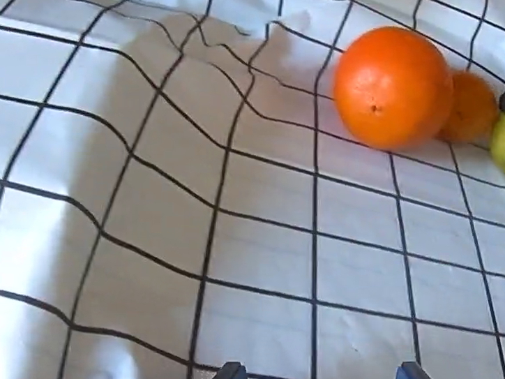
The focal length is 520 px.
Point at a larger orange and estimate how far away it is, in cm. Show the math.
Location: (393, 84)
Endpoints: (373, 30), (411, 145)
Size in the image = √((411 - 373)² + (145 - 30)²) = 121 px
Real size ≈ 6.7 cm
Distance = focal length × real size / size in the image = 520 × 6.7 / 121 = 28.8 cm
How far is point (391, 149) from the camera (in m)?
0.289
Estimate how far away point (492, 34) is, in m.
0.355
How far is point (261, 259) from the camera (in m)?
0.229
